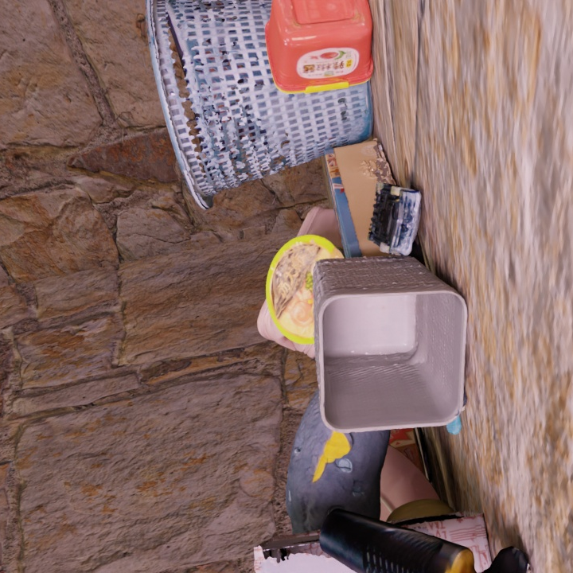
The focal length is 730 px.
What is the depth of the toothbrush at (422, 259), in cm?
55.3
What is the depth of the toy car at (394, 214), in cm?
54.3
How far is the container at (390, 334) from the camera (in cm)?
49.5
